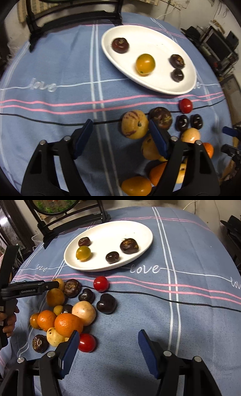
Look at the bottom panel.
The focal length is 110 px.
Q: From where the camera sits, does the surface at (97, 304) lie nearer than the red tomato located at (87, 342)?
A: no
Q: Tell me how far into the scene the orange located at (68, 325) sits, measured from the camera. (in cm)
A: Depth: 13.9 centimeters.
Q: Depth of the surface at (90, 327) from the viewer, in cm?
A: Approximately 18.9 centimeters.
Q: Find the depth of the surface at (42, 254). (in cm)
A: 40.4 centimeters, roughly.
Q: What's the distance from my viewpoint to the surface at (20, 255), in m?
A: It's roughly 1.118 meters from the lens.
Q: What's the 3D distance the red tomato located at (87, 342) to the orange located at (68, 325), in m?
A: Roughly 0.040 meters.
